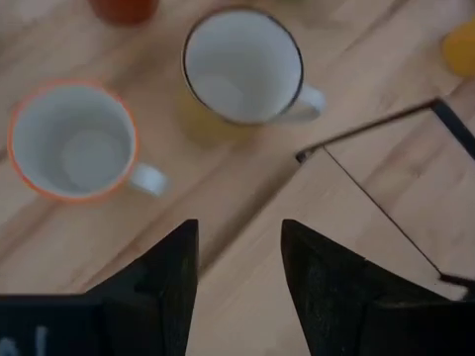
> Tell me whether the white mug at (86, 119) sits left of the fingers. Return a boolean.
True
> Operator here: in the gripper camera, should I jog up or down to aim at the pale mug at (229, 99)?
up
> For alignment with the white handle at (147, 178), is a left correction of the hand required? Return a boolean.
True
